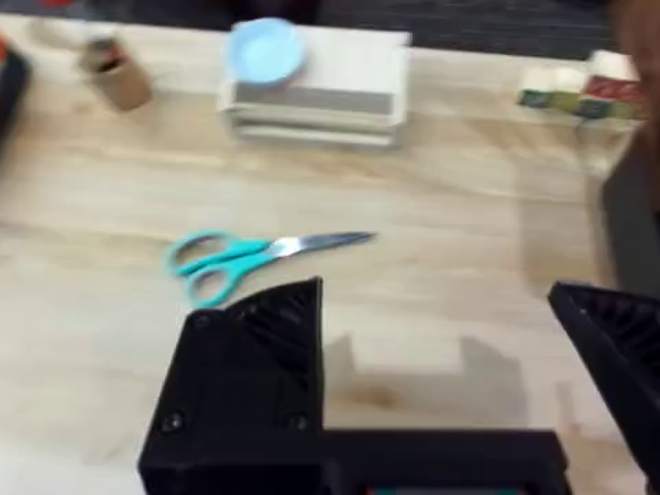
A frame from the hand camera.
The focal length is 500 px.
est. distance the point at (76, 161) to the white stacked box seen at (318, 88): 28 cm.
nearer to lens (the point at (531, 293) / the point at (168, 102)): The point at (531, 293).
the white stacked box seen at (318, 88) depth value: 51 cm.
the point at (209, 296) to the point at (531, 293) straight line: 32 cm.
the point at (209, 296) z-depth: 50 cm.
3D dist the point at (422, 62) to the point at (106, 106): 37 cm.
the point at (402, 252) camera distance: 51 cm.
